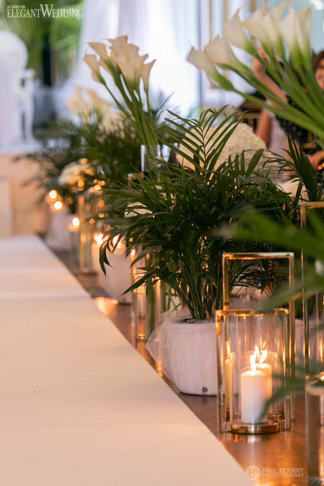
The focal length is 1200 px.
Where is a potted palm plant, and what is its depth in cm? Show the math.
Position in the image: (192, 235)
Edges: (180, 389), (209, 109)
Apparent size = sqrt((209 - 180)^2 + (389 - 109)^2) = 281 px
Actual size ≈ 60.8 cm
Depth = focal length * actual size / apparent size = 1200 * 60.8 / 281 = 259.6 cm
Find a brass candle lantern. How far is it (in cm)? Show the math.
Position in the image: (291, 303)
Edges: (252, 253), (295, 416)
Apparent size = sqrt((295 - 252)^2 + (416 - 253)^2) = 169 px
Actual size ≈ 33.1 cm
Depth = focal length * actual size / apparent size = 1200 * 33.1 / 169 = 235.0 cm
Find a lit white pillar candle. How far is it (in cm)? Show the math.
Position in the image: (253, 394)
Edges: (252, 423), (254, 354)
Apparent size = sqrt((254 - 252)^2 + (423 - 354)^2) = 69 px
Actual size ≈ 13.5 cm
Depth = focal length * actual size / apparent size = 1200 * 13.5 / 69 = 234.8 cm
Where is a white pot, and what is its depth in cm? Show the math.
Position in the image: (194, 356)
Edges: (191, 322), (198, 393)
Apparent size = sqrt((198 - 191)^2 + (393 - 322)^2) = 71 px
Actual size ≈ 15.5 cm
Depth = focal length * actual size / apparent size = 1200 * 15.5 / 71 = 262.0 cm
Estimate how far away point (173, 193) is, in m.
2.574
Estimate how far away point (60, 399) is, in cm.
261.3
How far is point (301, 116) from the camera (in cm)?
195.9
